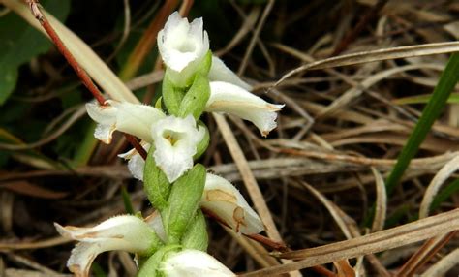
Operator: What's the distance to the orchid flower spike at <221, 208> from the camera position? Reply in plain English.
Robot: Depth: 14.6cm.
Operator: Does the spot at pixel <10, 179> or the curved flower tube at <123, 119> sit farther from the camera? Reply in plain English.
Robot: The spot at pixel <10, 179> is deeper.
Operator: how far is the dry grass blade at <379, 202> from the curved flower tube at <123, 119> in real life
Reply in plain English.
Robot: The distance is about 6.2cm.
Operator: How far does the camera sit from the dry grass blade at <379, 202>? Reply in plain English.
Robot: I'd estimate 19.0cm.
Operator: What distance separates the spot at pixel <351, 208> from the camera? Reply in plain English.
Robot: I'd estimate 21.4cm.
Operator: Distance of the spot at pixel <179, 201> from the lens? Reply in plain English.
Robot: The camera is 14.0cm from the spot at pixel <179, 201>.
